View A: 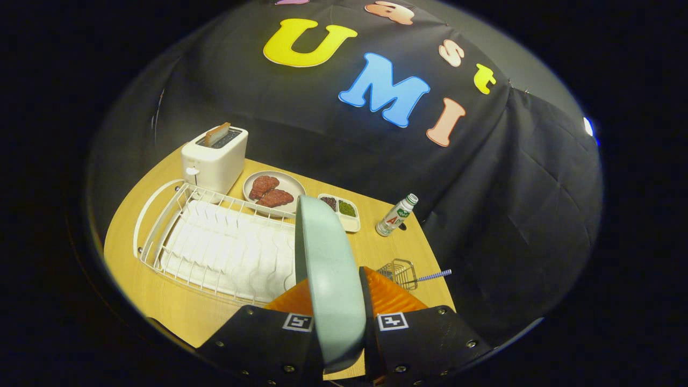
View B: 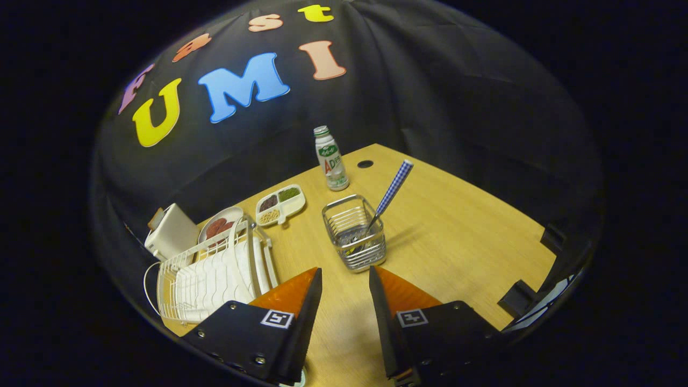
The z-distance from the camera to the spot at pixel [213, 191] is 24.7 inches.
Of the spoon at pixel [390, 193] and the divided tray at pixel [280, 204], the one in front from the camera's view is the spoon.
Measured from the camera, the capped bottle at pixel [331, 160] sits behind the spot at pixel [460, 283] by 10.0 inches.
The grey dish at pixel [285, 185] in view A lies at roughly 24.4 inches from the camera.
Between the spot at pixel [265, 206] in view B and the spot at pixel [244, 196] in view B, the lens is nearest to the spot at pixel [265, 206] in view B.
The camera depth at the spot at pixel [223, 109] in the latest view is 19.5 inches.
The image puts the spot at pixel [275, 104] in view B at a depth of 24.0 inches.
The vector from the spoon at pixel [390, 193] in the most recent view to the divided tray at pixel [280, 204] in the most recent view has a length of 15.2 inches.
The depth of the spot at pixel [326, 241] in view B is 14.3 inches.
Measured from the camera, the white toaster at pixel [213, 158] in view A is 12.5 inches away.
